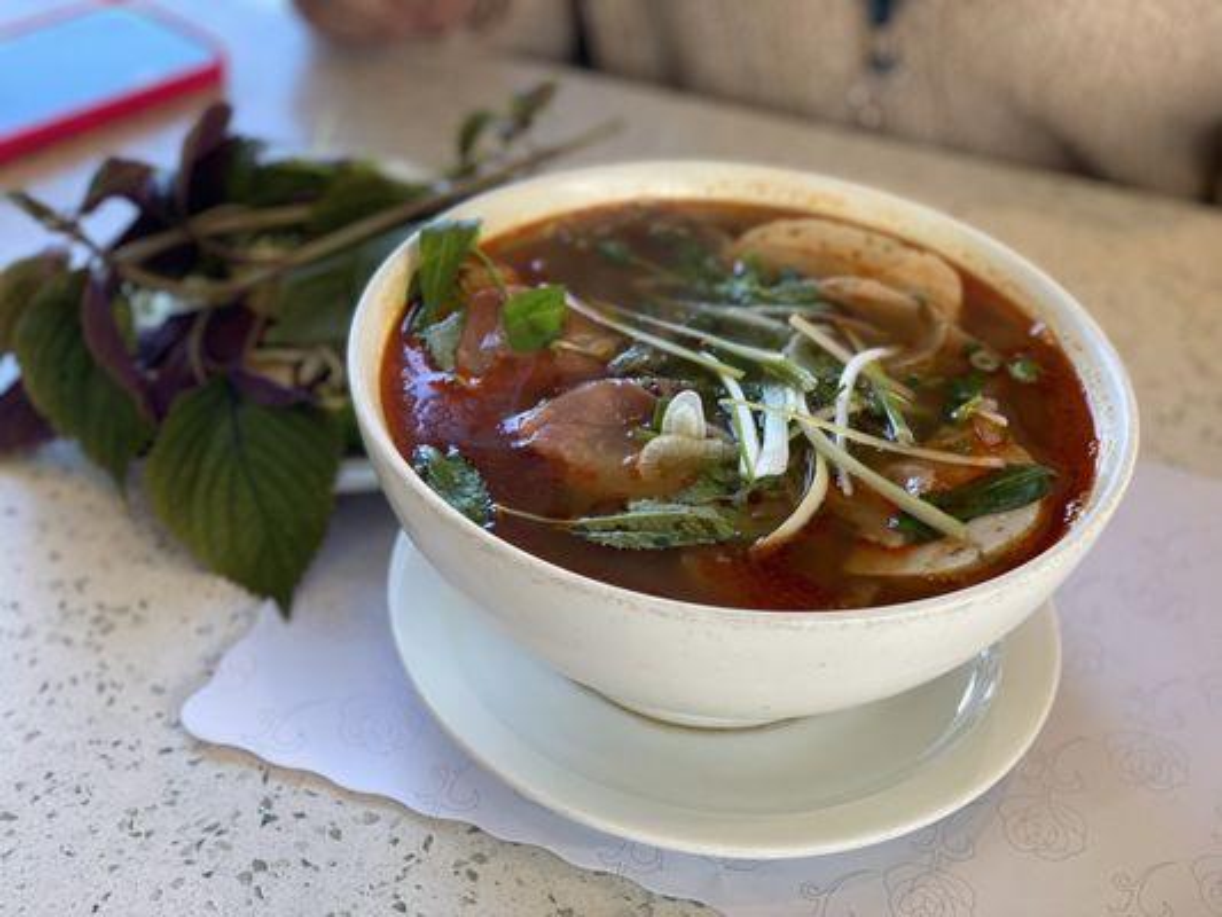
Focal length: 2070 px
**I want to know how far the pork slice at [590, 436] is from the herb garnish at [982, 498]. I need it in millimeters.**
About 104 mm.

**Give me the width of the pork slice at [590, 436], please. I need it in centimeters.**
About 3.4 cm.

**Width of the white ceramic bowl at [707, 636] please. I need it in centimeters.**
About 17.8 cm.

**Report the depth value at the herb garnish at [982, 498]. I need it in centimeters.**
About 53.5 cm.

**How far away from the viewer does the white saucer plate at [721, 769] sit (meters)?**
About 0.541 m.

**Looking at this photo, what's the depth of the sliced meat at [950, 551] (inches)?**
About 20.5 in.

